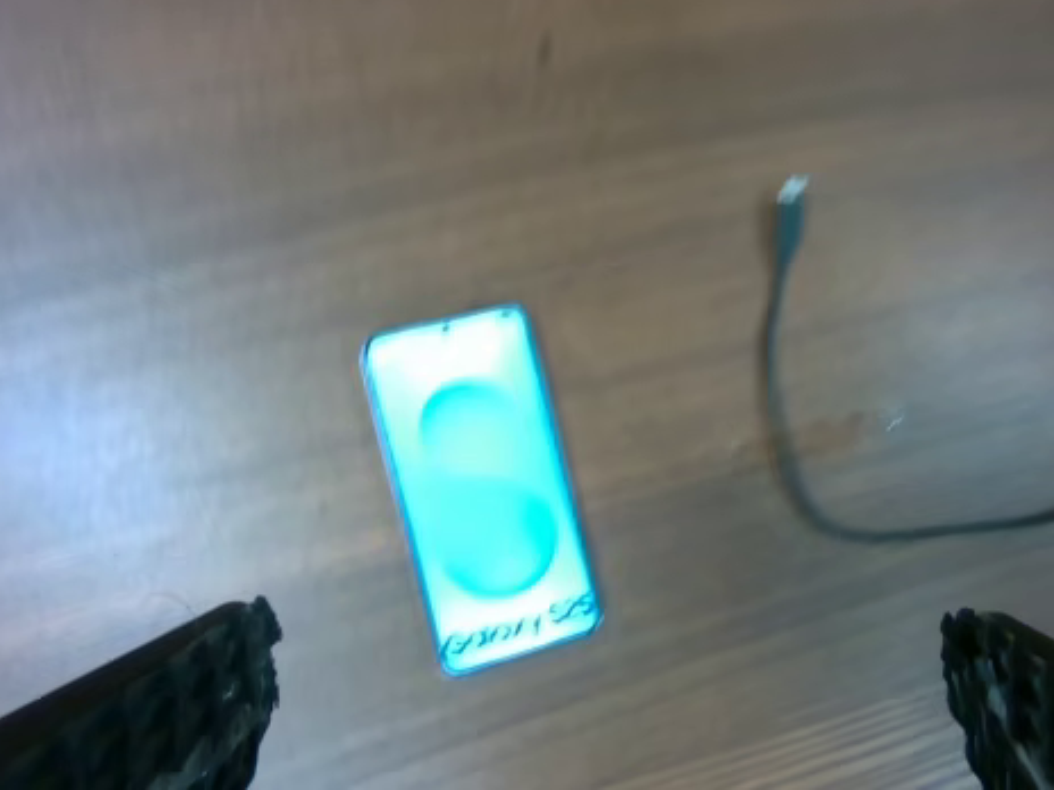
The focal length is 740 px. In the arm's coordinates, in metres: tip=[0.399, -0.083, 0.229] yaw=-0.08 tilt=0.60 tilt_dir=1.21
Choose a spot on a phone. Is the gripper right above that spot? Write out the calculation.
Phone: at (448, 368)
Going straight down, the gripper lands at: (521, 522)
Error right in the picture ≈ -0.032 m
Error up in the picture ≈ 0.065 m
Picture right, in the arm's axes = (cos(yaw), sin(yaw)) = (cos(-0.08), sin(-0.08)) = (0.997, -0.080)
Picture up, in the arm's axes = (-sin(yaw), cos(yaw)) = (0.080, 0.997)
Move = error right × picture right + error up × picture up = -0.032 × (0.997, -0.080) + 0.065 × (0.080, 0.997) = (-0.027, 0.067) m
Goal = tip + move = (0.399, -0.083) + (-0.027, 0.067) = (0.372, -0.016) m
Distance to move = √((-0.027)² + 0.067²) = 0.072 m
Lined up (within 0.02 m)? 0.072 ≥ 0.02, so no
